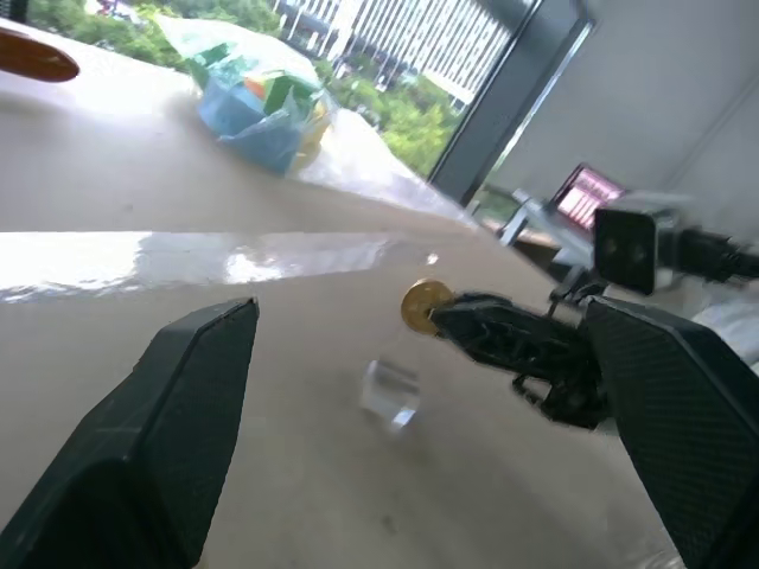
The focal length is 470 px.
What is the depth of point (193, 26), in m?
0.510
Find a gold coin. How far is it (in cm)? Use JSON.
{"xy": [422, 304], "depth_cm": 25.2}
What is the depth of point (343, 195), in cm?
54.4
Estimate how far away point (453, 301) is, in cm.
24.6
